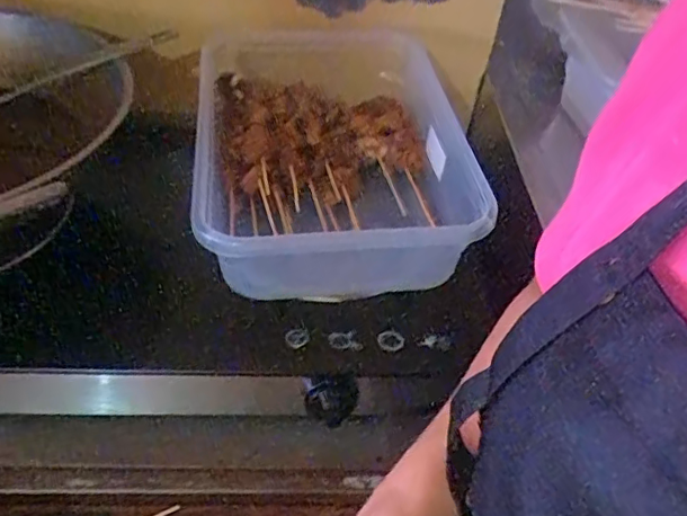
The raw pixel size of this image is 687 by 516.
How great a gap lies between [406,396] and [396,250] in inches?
6.60

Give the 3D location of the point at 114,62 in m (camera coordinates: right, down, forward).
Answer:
(-0.235, -0.200, 0.650)

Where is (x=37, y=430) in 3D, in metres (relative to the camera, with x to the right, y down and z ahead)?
(-0.277, 0.157, 0.575)

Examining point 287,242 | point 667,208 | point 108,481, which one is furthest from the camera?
point 108,481

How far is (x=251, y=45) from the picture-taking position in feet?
2.356

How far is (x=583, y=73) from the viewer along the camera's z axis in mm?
726

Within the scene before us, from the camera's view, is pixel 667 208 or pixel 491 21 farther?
pixel 491 21

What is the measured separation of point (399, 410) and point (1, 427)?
1.183 feet

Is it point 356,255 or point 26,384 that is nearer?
point 356,255

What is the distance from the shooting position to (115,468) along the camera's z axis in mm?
570

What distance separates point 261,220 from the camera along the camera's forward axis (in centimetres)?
66.4

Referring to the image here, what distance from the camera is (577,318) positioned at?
0.824 ft

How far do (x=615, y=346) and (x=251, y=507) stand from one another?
0.416m

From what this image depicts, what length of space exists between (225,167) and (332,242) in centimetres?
14.8

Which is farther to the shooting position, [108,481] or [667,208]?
[108,481]

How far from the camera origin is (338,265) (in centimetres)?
51.7

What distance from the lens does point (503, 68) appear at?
0.710 meters

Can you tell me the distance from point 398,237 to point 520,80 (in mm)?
324

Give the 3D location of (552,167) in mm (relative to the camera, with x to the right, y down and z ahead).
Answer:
(247, -107, 751)

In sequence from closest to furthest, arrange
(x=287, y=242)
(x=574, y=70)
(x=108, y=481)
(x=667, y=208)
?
(x=667, y=208), (x=287, y=242), (x=108, y=481), (x=574, y=70)

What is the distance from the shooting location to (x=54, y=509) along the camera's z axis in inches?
21.62

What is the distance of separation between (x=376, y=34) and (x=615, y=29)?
0.888 ft

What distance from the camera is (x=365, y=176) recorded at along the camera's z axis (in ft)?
2.162
